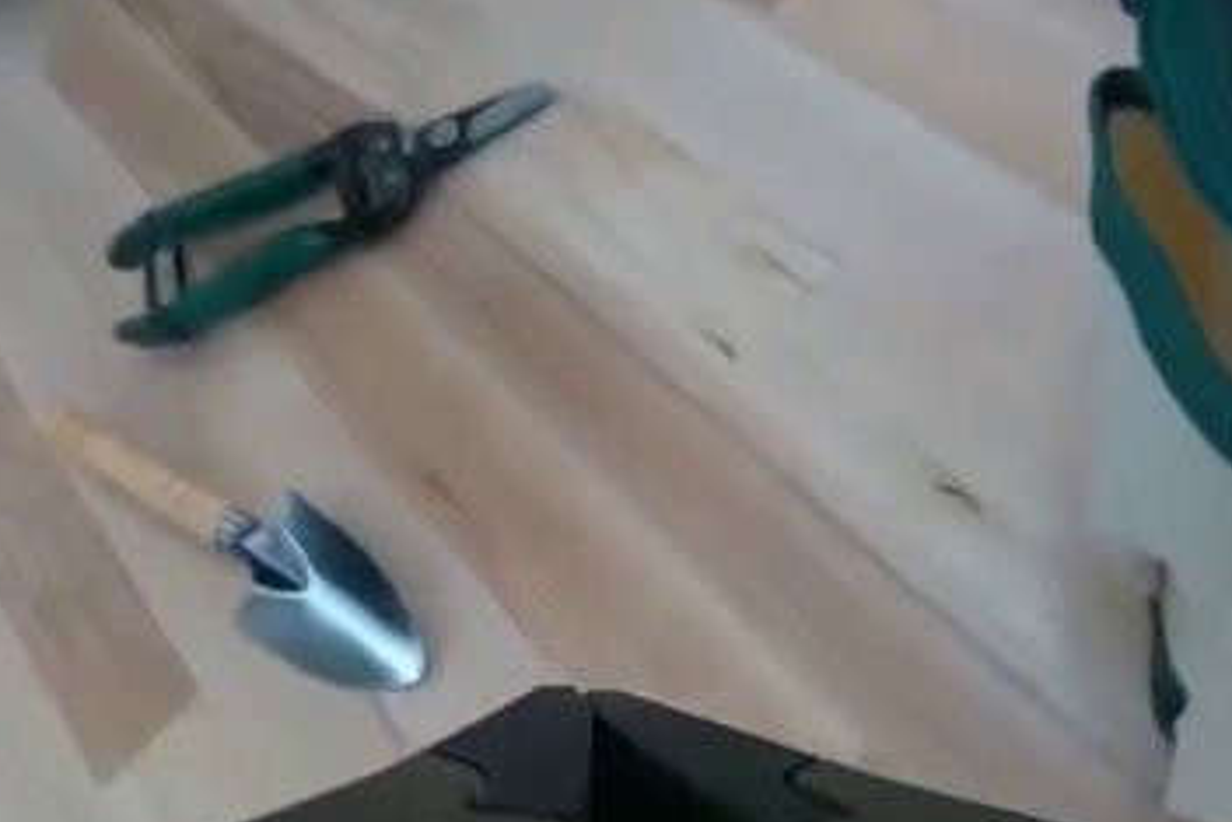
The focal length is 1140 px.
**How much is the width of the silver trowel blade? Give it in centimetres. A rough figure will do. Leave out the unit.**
4

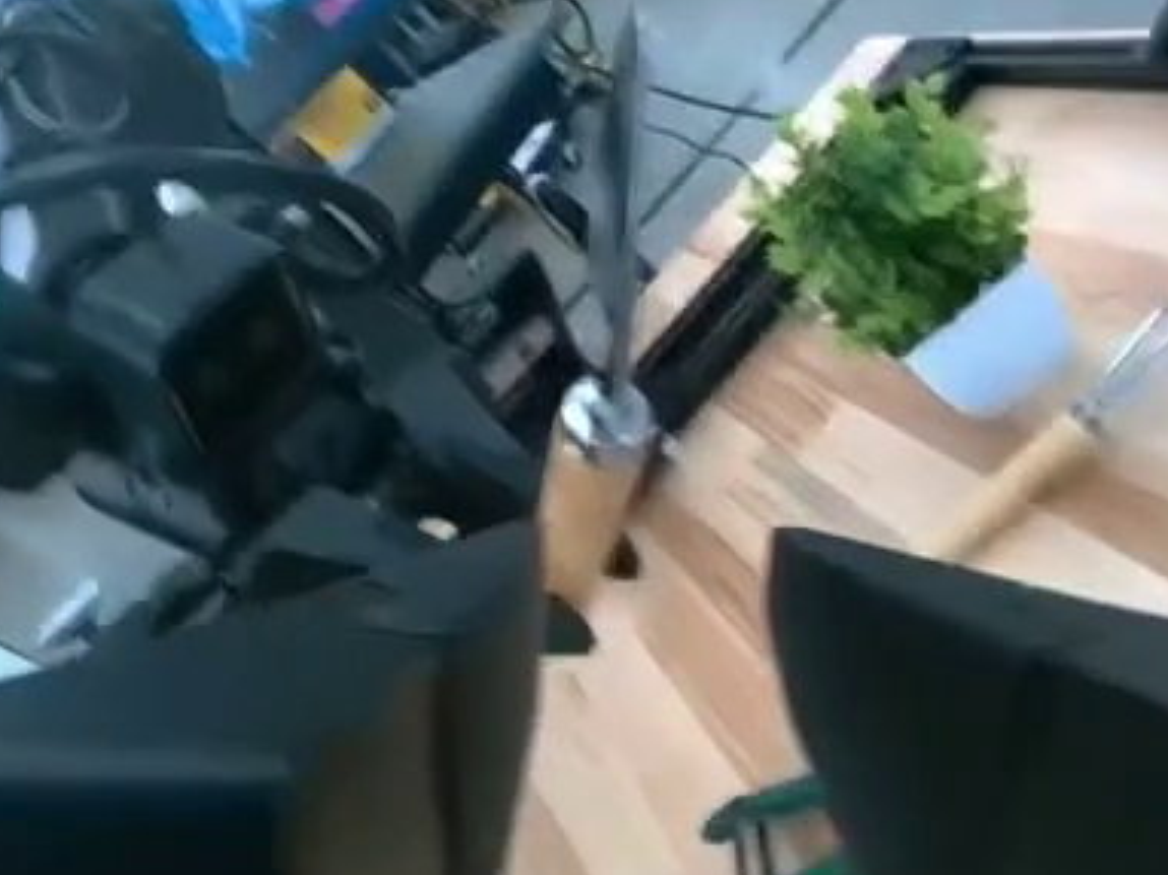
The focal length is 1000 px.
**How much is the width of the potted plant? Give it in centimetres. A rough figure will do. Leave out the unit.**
9

